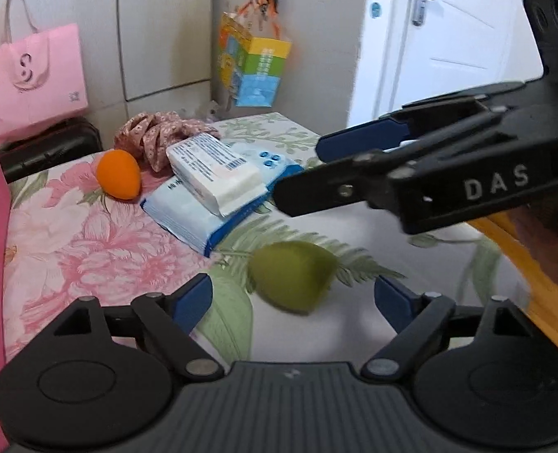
From where the picture was taken, the spot at (135, 179) is about 0.239 m away.
The front-to-back separation from the spot at (75, 286) back to the bed at (81, 241) is 0.032 m.
The bigger blue pack at (208, 216) has a depth from the camera of 0.214 m.
Along the camera's viewing axis, the orange sponge at (119, 174) is 0.232 m out.
In camera coordinates, the white pack at (215, 173) has a depth of 0.213 m.
For the flowered cloth at (155, 134) versus the green sponge at (293, 276), the deeper object is the flowered cloth.
